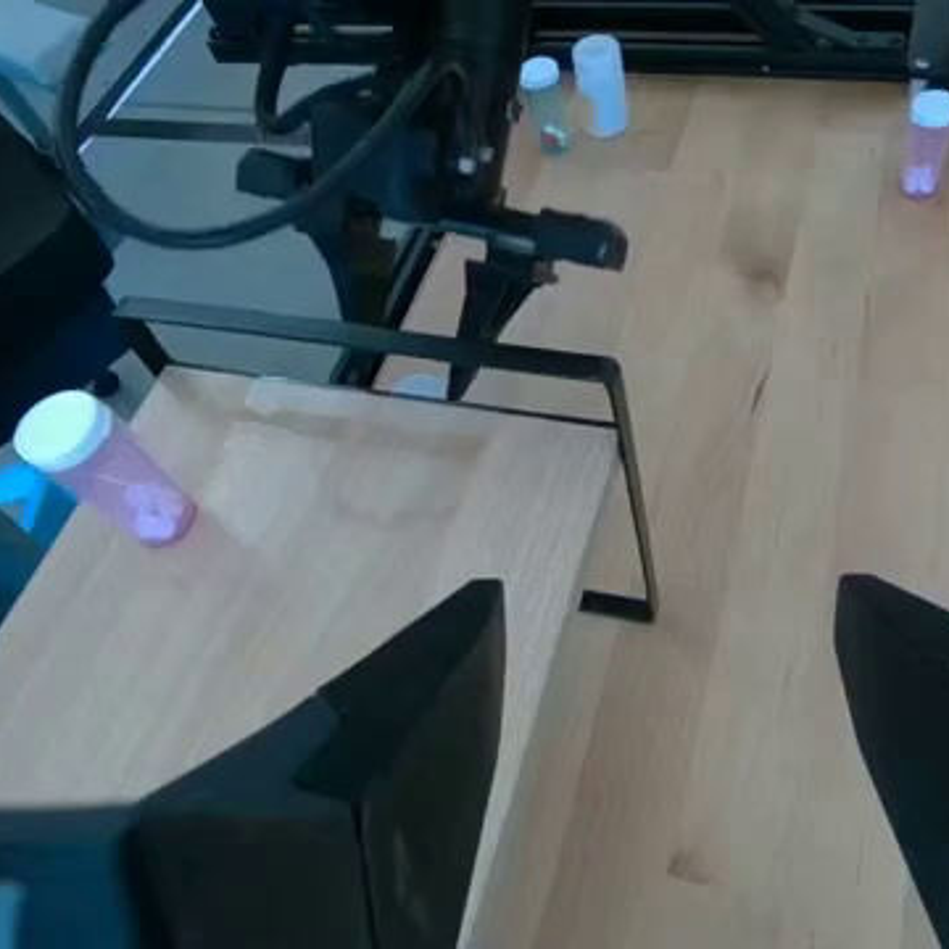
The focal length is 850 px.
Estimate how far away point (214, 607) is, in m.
0.288
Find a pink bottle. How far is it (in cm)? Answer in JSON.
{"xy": [72, 438], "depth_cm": 25.7}
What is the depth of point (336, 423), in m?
0.325
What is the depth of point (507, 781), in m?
0.244
